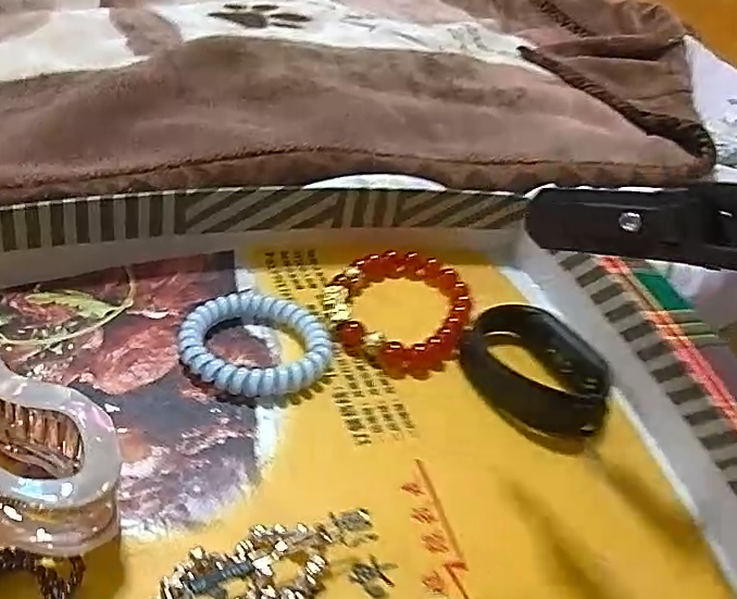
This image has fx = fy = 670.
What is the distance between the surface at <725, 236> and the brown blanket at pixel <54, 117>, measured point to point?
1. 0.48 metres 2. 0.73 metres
1

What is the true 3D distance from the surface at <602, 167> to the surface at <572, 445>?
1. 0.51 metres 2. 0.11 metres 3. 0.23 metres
1

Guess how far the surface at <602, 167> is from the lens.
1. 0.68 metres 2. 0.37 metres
1

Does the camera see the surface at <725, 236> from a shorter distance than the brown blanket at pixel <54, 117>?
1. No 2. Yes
2

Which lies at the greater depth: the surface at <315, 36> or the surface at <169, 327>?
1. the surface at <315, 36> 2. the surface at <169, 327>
1

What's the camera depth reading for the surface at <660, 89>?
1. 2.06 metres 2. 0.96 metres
2

